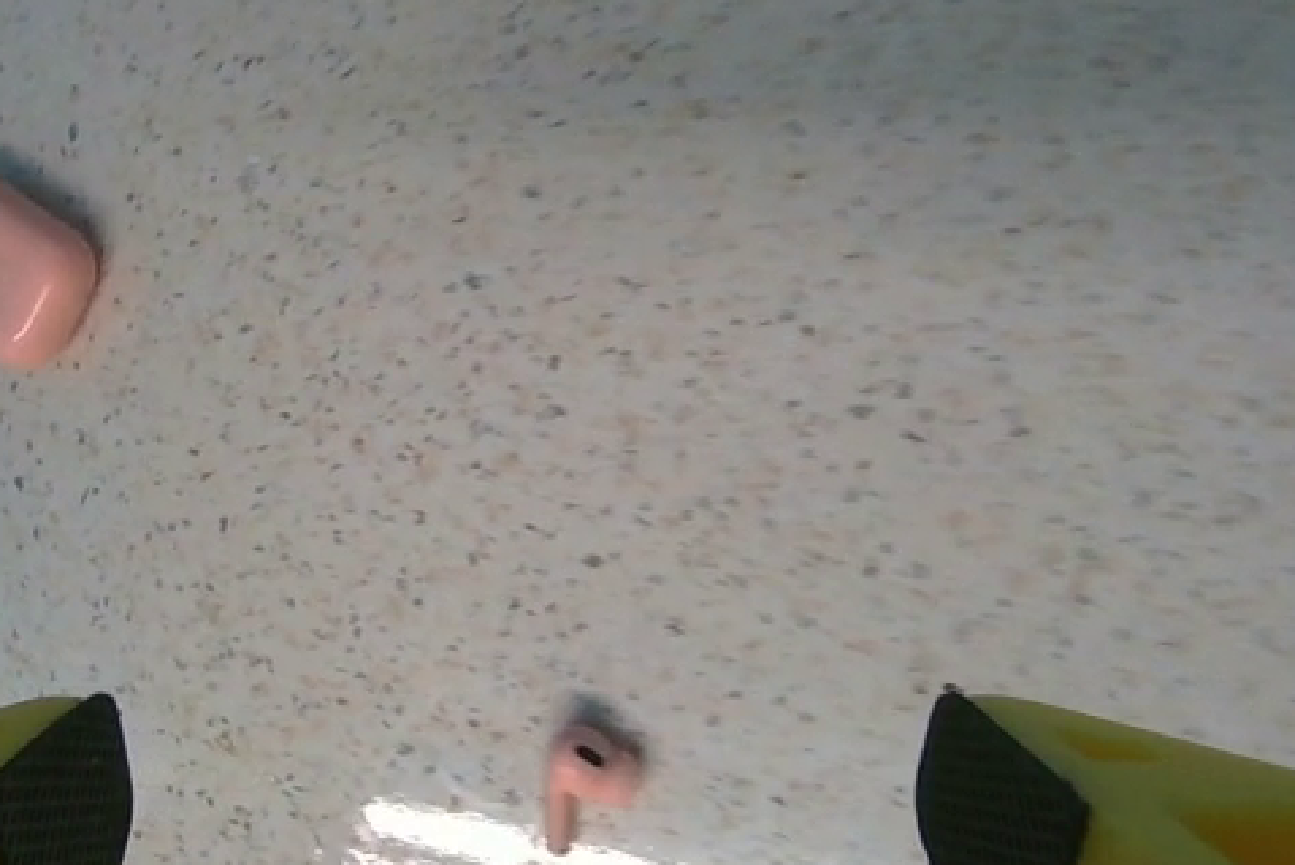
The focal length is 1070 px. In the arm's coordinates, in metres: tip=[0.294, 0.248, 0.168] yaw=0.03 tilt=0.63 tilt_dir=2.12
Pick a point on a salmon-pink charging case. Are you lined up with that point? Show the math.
Salmon-pink charging case: pixel (4, 272)
Spot straight below the gripper: (756, 556)
Offset right in the picture ≈ -0.199 m
Offset up in the picture ≈ 0.075 m
Picture right, in the arm's axes = (cos(yaw), sin(yaw)) = (cos(0.03), sin(0.03)) = (1.000, 0.030)
Picture up, in the arm's axes = (-sin(yaw), cos(yaw)) = (-0.030, 1.000)
Move = offset right * picture right + offset up * picture up = -0.199 * (1.000, 0.030) + 0.075 * (-0.030, 1.000) = (-0.201, 0.069) m
Target = tip + move = (0.294, 0.248) + (-0.201, 0.069) = (0.093, 0.317) m
Length of the move = sqrt((-0.201)^2 + 0.069^2) = 0.213 m
Lined up (within 0.02 m)? 0.213 >= 0.02, so no
